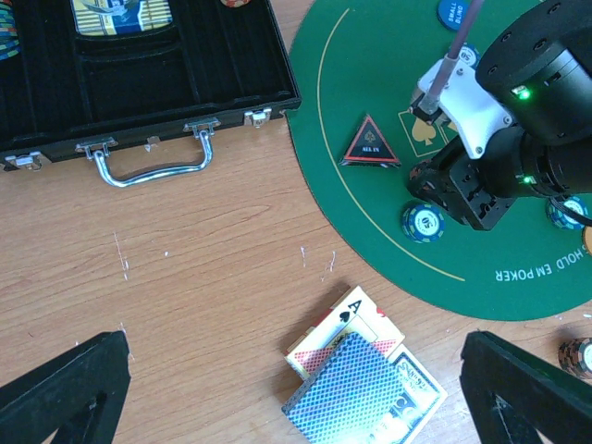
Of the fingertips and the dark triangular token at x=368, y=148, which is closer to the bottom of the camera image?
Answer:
the fingertips
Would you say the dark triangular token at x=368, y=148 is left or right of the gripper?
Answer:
right
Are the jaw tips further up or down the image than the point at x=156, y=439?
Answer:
up
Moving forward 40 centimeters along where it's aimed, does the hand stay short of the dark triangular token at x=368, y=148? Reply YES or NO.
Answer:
NO
